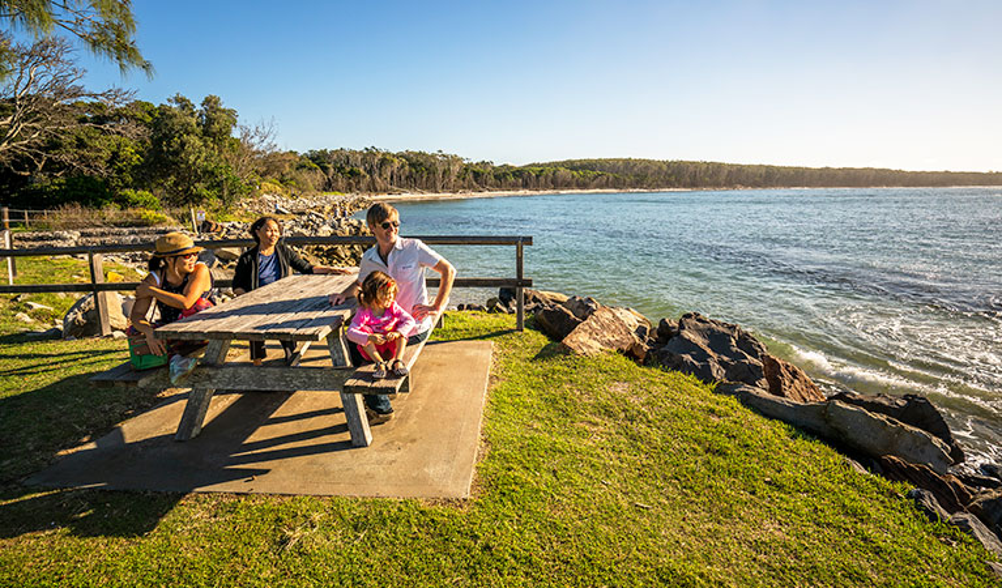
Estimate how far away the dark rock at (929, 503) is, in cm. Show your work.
Edges: (913, 488), (944, 522)
True size ≈ 30.9 cm
Size in the image = √((944 - 913)² + (522 - 488)²) = 46 px
Focal length ≈ 470 px
Depth = focal length × true size / size in the image = 470 × 30.9 / 46 = 315.7 cm
